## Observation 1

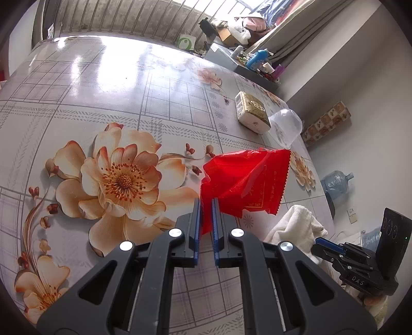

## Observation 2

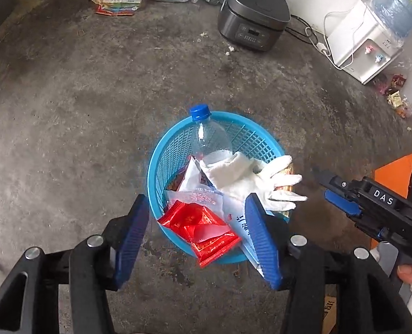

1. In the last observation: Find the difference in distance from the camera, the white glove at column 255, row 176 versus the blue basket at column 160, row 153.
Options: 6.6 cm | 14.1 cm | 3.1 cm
6.6 cm
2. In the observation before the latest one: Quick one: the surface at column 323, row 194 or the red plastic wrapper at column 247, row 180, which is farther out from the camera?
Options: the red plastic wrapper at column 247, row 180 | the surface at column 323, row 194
the surface at column 323, row 194
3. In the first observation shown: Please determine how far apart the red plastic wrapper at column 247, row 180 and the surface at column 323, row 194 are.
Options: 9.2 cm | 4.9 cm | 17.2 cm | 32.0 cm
32.0 cm
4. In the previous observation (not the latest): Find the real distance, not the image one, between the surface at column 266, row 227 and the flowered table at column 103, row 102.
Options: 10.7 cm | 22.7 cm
22.7 cm
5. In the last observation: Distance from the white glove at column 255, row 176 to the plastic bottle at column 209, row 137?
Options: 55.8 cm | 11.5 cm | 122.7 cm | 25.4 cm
11.5 cm
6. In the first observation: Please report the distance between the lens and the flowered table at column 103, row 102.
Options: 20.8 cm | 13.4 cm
13.4 cm
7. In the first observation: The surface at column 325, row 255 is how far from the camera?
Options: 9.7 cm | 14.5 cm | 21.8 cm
14.5 cm
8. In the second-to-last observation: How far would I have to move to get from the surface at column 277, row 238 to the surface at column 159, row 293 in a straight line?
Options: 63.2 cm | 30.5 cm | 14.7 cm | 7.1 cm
14.7 cm
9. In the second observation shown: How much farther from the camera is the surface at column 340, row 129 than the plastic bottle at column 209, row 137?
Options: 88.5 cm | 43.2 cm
43.2 cm
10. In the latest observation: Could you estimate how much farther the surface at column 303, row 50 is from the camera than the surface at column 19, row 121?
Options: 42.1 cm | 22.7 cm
42.1 cm
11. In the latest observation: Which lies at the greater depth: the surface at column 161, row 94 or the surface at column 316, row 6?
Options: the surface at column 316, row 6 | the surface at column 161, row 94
the surface at column 316, row 6
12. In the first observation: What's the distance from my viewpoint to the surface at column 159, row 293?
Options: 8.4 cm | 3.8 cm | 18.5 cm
3.8 cm
